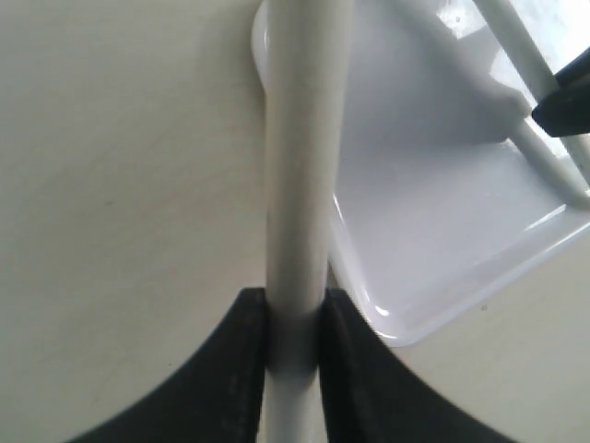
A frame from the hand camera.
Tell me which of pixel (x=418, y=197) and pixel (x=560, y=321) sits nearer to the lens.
Pixel (x=418, y=197).
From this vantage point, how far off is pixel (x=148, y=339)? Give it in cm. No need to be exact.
21 centimeters.
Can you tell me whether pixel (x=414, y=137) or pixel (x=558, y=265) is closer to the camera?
Pixel (x=414, y=137).
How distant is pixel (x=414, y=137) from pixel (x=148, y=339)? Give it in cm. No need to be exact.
17 centimeters.
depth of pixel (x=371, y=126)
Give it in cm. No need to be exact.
24 centimeters.
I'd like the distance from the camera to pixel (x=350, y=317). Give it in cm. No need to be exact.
10 centimeters.
